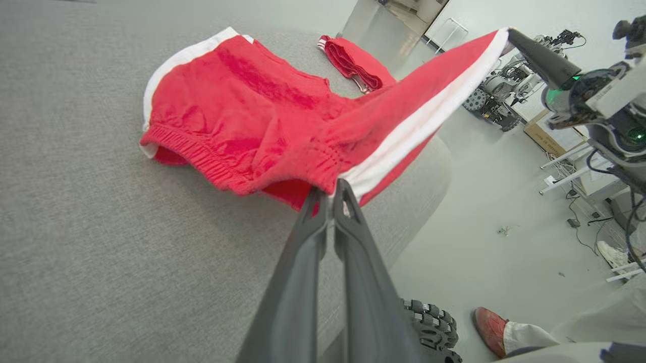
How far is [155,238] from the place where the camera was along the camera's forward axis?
0.179 meters

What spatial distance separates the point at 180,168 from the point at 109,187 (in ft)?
0.173

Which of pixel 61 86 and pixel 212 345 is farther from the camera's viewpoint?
pixel 61 86

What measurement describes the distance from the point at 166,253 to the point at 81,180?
0.276ft

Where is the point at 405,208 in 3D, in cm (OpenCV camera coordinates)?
(12.0, 5.2, 35.7)

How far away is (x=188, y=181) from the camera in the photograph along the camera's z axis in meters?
0.215

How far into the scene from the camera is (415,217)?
0.361 m

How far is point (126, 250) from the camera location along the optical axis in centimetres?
16.6

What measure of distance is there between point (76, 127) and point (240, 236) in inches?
6.44

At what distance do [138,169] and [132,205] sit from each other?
0.112 ft

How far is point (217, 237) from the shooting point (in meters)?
0.202

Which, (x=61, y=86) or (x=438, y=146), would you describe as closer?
(x=61, y=86)

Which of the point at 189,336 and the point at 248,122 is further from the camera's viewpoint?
the point at 248,122

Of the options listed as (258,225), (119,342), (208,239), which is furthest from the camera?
(258,225)

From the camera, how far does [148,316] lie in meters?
0.154

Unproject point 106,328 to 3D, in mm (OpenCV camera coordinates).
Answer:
(-131, 95, 140)

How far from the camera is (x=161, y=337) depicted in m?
0.152

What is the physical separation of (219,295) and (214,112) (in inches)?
6.23

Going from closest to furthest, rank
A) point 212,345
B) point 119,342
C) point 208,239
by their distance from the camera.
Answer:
point 119,342 < point 212,345 < point 208,239

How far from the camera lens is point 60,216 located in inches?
6.21

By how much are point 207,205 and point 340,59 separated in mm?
433

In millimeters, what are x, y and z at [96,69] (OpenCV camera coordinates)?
(-231, -106, 242)

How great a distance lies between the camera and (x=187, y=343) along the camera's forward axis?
0.158m
